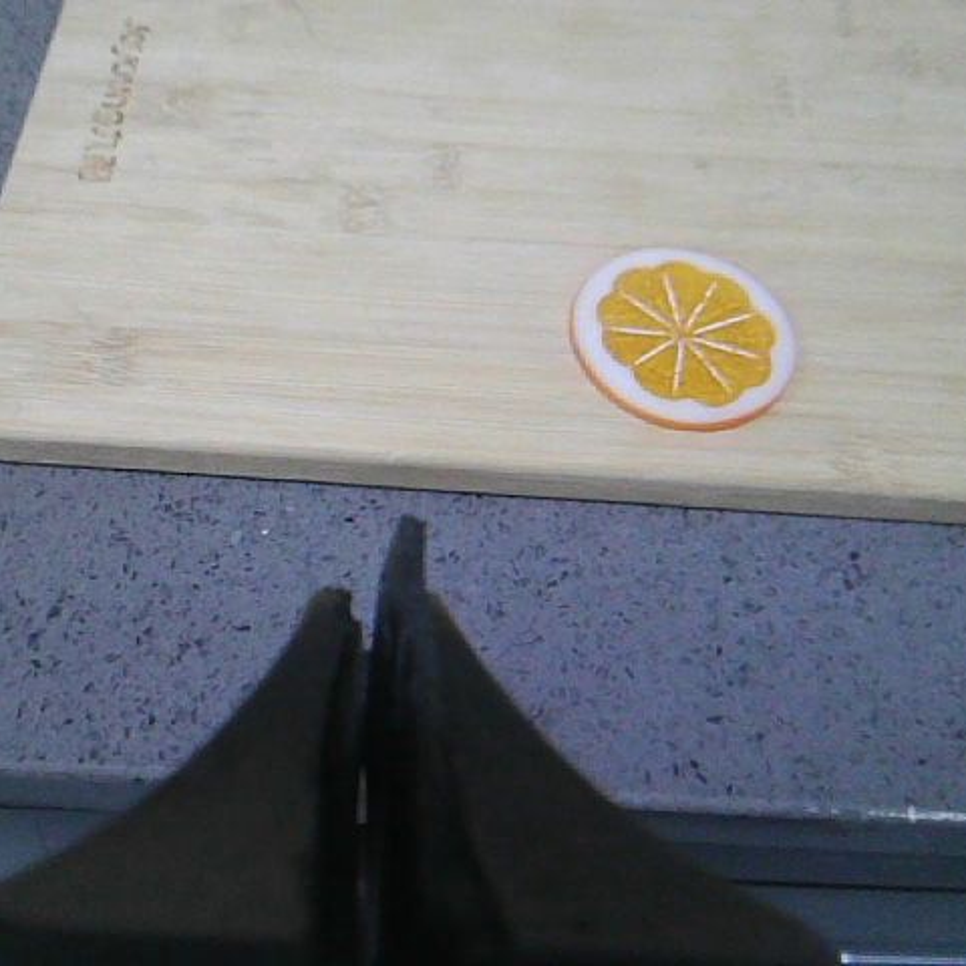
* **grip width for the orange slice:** 5.8 cm
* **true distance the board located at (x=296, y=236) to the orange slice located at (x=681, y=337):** 11.0 cm
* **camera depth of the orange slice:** 26.1 cm
